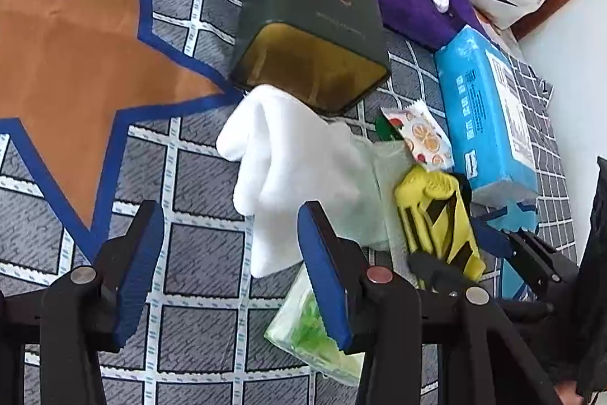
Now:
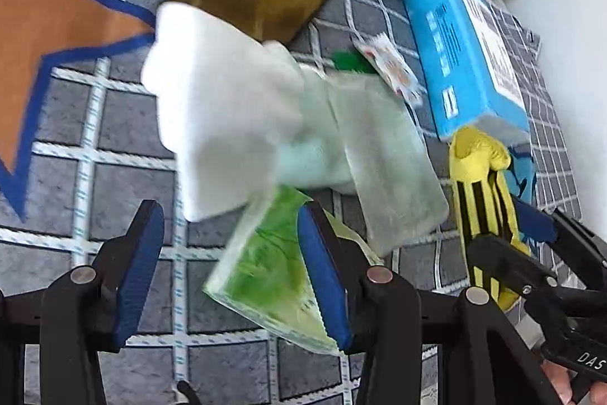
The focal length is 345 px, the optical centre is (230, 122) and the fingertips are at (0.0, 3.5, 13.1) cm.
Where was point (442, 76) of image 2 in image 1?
[466, 139]
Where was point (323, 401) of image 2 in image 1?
out of view
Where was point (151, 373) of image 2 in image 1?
out of view
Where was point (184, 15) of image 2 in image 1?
[268, 97]
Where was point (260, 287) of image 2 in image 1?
[316, 334]
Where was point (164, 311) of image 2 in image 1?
[227, 352]
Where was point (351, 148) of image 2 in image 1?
[389, 213]
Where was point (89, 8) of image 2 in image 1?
[158, 62]
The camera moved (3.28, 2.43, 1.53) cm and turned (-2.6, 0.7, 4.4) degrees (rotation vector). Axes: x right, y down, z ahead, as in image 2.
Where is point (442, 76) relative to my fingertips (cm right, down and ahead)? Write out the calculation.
Match in image 1: (466, 139)
Lens distortion: too large to triangulate
Depth ≈ 23.5 cm
Right of the camera ≈ 16.9 cm
Down from the camera ≈ -3.6 cm
Offset = (right, down, depth) - fingertips = (16.9, -3.6, 23.5) - (0.0, 3.5, 13.1) = (16.9, -7.1, 10.4) cm
Between the fingers? no
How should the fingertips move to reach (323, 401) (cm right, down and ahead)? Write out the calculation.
Match in image 1: out of view, so can't triangulate
Depth ≈ 12.6 cm
Right of the camera ≈ 4.6 cm
Down from the camera ≈ 14.1 cm
Offset = (right, down, depth) - fingertips = (4.6, 14.1, 12.6) - (0.0, 3.5, 13.1) = (4.6, 10.6, -0.5) cm
Between the fingers? no
